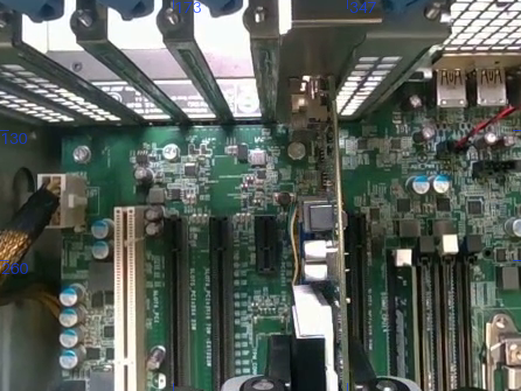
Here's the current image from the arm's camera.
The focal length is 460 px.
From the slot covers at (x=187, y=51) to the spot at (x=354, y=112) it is 10 cm.
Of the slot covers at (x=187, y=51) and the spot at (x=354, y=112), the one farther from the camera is the spot at (x=354, y=112).
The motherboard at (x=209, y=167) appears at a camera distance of 22 cm.
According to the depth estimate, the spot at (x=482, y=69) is 19 cm from the camera.
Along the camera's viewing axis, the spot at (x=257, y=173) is 22 cm out.
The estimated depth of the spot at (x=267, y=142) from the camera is 22 cm.
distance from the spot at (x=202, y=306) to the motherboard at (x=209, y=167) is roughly 6 cm
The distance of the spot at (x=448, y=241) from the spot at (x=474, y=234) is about 3 cm.
